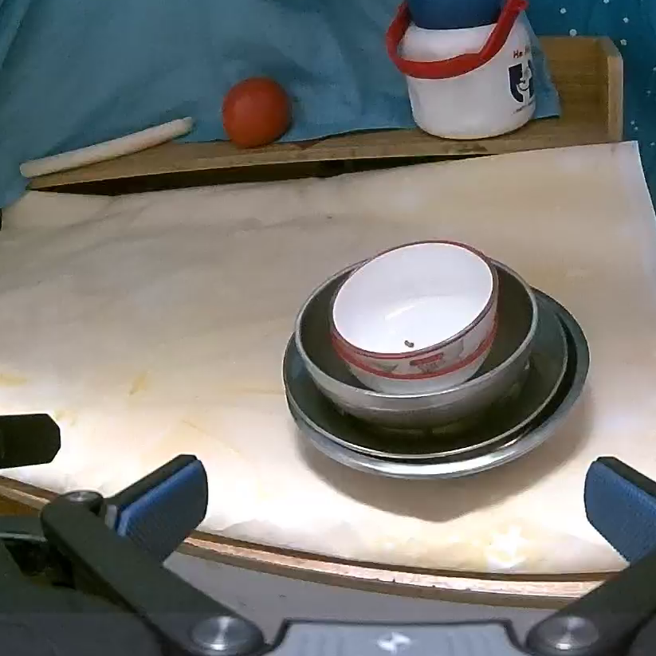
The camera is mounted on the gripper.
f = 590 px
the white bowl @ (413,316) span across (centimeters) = 8
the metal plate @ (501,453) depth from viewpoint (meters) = 0.25
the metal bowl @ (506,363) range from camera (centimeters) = 25
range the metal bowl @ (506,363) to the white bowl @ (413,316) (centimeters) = 5
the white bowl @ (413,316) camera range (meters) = 0.28
